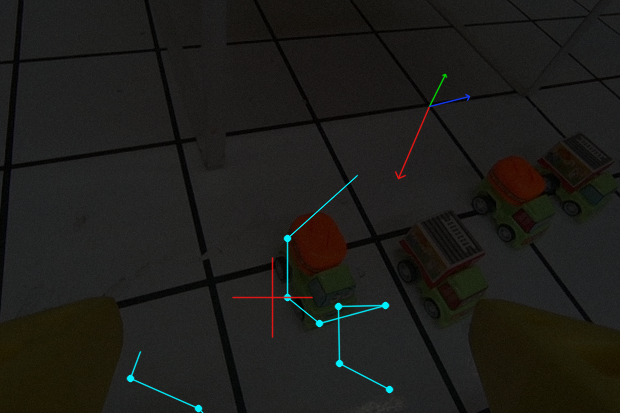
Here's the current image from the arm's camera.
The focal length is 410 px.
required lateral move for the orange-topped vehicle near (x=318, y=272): right
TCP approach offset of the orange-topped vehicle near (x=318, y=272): 8.5 cm
